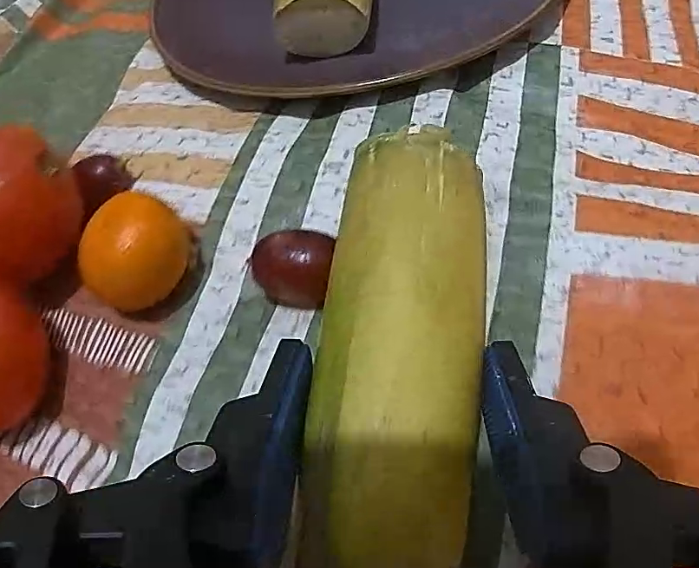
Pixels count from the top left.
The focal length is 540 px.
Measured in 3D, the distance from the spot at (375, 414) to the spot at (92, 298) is 4.3 inches.
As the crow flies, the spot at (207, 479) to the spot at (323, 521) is 1.0 inches.
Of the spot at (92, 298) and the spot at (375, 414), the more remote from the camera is the spot at (92, 298).
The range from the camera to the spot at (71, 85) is 8.7 inches.
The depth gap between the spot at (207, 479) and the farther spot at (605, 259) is 2.2 inches.
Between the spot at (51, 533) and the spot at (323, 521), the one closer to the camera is the spot at (51, 533).
